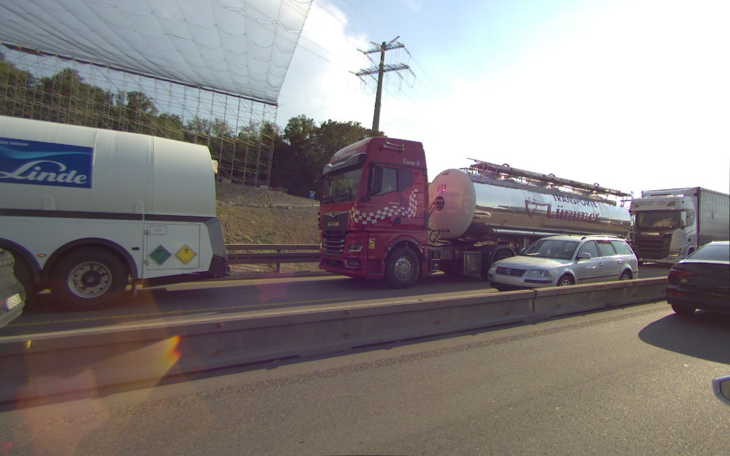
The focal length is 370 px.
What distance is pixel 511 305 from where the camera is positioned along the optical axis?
6411mm

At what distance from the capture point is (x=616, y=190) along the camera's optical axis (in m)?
16.7

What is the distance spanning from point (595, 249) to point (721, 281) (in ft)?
12.3

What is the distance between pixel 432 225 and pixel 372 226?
12.1 ft

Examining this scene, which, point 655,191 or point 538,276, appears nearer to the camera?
point 538,276

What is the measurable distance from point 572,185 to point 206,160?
13.9m

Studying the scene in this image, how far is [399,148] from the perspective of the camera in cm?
966

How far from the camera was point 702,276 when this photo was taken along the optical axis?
592cm

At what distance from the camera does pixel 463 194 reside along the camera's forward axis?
11.2 meters

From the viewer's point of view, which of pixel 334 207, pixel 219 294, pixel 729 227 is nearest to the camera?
pixel 219 294

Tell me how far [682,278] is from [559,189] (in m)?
9.11

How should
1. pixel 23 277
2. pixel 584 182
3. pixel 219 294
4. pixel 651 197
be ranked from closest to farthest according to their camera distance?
pixel 23 277 → pixel 219 294 → pixel 584 182 → pixel 651 197

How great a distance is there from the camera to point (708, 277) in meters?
5.92

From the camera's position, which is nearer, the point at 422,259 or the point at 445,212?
the point at 422,259

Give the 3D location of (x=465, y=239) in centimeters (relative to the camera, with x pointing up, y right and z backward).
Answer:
(-26, 316, -1215)

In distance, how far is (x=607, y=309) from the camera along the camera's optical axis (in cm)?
727

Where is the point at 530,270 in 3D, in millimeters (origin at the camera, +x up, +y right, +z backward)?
(-856, 3613, -8310)

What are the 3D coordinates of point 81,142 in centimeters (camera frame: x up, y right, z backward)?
(147, -496, -649)

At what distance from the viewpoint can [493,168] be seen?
11967 millimetres

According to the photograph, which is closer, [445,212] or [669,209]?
[445,212]

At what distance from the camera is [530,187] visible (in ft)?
44.7

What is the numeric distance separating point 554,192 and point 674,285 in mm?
8921

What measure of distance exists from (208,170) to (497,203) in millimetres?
8435
